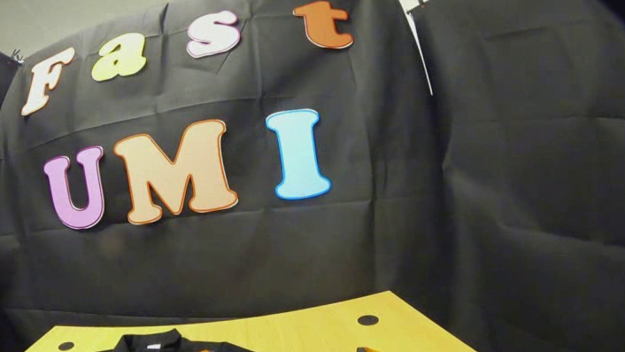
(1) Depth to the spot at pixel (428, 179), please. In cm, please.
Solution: 92.9
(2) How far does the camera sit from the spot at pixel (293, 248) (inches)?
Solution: 30.3
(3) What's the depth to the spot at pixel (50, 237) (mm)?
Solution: 648
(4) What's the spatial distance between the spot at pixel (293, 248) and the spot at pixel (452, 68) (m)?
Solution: 0.914
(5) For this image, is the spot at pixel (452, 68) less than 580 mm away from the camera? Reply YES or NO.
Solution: NO
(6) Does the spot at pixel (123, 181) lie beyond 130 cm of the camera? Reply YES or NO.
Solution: NO
